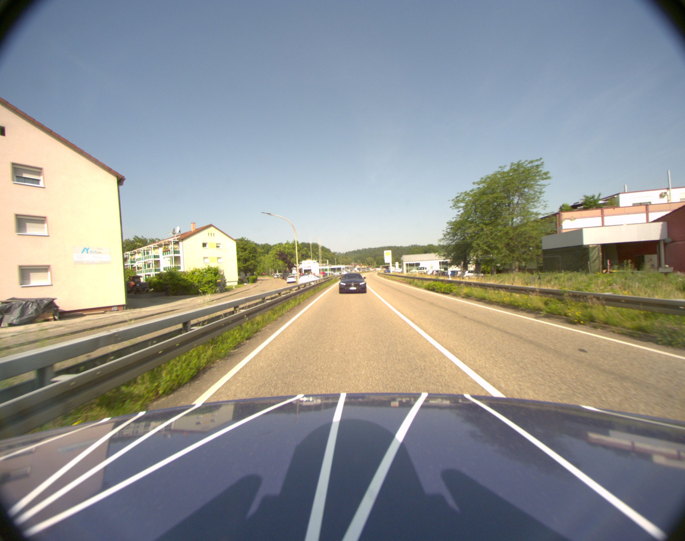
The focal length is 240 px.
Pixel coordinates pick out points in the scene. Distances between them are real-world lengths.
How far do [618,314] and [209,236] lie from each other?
4928cm

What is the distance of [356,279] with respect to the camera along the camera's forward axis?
761 inches

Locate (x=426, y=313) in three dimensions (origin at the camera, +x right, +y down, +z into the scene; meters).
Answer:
(3.20, 1.55, 9.35)

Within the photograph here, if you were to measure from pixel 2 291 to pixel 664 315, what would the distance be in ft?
79.4

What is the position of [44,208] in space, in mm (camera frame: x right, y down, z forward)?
(-16073, -3447, 12907)

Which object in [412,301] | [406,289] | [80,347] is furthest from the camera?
[406,289]

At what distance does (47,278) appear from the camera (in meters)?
13.1

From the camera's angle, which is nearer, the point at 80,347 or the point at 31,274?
the point at 80,347

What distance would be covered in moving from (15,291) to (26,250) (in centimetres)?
210

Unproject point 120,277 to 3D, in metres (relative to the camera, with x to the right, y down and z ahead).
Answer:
(-14.19, 0.25, 15.26)

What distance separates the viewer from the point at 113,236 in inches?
594

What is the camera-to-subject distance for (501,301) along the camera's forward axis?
971 cm

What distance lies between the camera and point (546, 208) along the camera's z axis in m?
31.7

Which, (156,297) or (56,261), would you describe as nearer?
(56,261)

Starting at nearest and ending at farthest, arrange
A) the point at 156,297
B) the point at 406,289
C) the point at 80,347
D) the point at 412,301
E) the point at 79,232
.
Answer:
the point at 80,347
the point at 412,301
the point at 79,232
the point at 406,289
the point at 156,297

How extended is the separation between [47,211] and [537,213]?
152 feet

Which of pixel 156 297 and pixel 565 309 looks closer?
pixel 565 309

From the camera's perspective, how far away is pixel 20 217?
40.3 ft

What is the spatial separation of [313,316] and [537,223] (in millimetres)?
39299

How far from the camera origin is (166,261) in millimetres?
45114

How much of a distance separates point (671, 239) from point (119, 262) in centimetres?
4234

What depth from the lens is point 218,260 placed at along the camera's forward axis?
44607mm

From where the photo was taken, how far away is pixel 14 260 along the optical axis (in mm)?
12102
